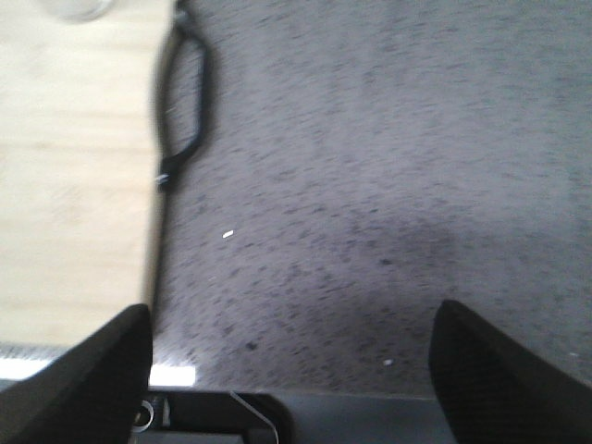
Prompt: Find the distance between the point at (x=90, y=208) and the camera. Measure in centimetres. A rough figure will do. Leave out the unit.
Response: 22

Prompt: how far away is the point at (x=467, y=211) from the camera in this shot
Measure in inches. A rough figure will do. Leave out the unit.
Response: 10

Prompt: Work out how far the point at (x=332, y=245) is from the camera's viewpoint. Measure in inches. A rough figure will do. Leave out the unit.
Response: 9

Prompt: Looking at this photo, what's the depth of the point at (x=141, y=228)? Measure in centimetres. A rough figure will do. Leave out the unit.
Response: 22

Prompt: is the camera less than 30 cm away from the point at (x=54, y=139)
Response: Yep

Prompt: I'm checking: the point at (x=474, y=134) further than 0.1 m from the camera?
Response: Yep

